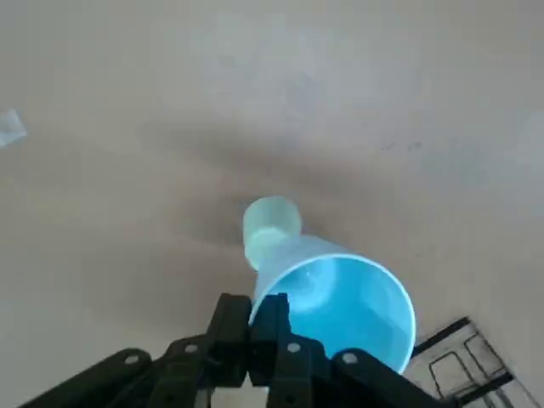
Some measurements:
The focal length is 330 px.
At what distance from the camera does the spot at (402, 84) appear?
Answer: about 37.2 centimetres
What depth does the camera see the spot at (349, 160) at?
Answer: about 39.8 centimetres
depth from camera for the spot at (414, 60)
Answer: about 36.5 centimetres
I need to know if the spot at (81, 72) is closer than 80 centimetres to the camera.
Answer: yes
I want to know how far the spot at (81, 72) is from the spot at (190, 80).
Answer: about 12.4 centimetres
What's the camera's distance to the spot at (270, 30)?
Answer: about 35.5 centimetres
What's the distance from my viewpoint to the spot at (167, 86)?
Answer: about 37.2 centimetres
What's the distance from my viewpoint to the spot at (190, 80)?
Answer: about 37.0 centimetres
